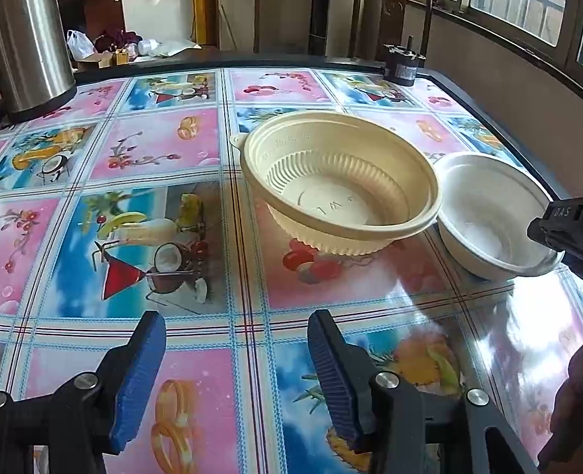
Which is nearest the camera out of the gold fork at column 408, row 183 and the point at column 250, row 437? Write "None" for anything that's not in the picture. None
i need the depth for the cream bowl at column 338, row 179
[centimeters] A rough figure will do. Write "None" for anything that's not in the picture. around 27cm
Give me the depth of the point at column 175, row 181. [centimeters] A rough figure will do. around 26cm
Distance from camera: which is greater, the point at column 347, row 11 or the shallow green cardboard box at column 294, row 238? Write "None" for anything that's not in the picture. None
For the log: distance between the point at column 39, row 44 and the point at column 431, row 137, in centimeters? A rough figure will do. around 55cm
Point to a white bowl. Write "None" for anything that's not in the picture. column 488, row 217
